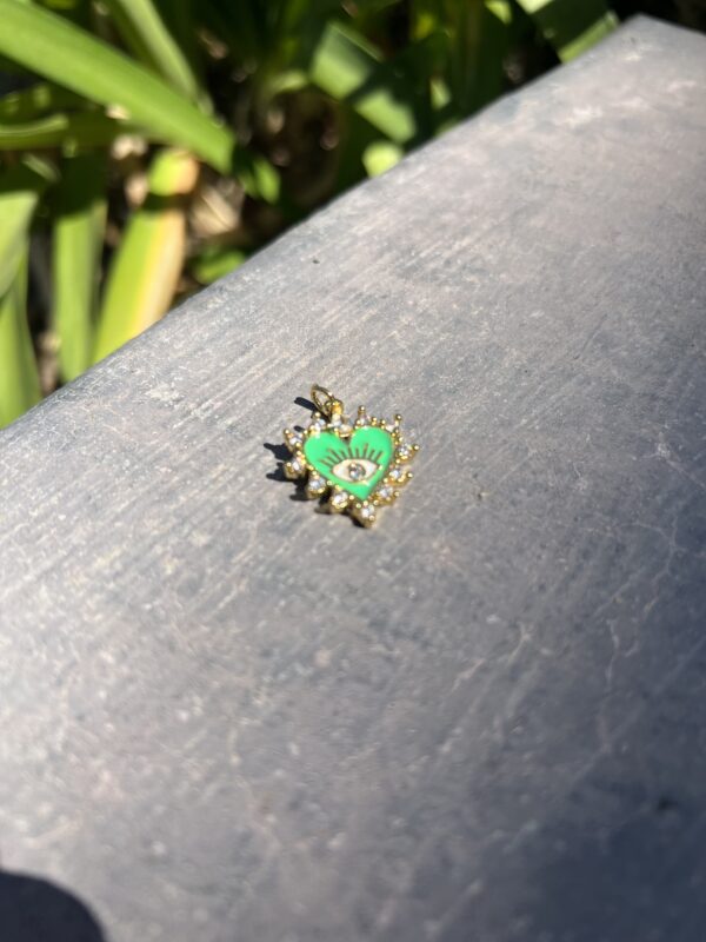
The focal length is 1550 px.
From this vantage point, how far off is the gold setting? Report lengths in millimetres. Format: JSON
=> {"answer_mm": 211}
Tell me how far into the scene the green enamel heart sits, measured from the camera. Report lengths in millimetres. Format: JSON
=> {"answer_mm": 208}
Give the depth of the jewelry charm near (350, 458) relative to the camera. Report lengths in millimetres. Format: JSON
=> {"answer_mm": 208}
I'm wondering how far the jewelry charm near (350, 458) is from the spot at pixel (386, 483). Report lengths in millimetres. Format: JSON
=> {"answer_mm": 6}
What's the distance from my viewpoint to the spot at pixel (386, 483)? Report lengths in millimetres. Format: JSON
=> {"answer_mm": 208}
